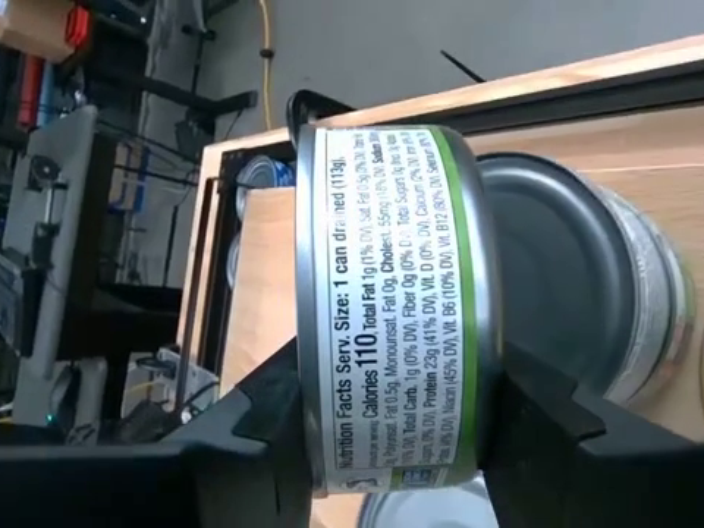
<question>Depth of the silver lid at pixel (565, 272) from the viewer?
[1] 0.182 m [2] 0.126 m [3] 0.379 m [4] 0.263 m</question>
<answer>[2]</answer>
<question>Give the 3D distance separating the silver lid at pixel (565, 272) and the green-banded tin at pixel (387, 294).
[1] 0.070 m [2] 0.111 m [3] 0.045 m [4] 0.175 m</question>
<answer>[1]</answer>
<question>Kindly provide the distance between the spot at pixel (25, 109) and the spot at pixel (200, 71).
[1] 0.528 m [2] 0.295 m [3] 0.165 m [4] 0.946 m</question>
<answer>[4]</answer>
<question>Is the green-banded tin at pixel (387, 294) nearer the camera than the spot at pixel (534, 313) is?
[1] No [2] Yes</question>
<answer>[2]</answer>
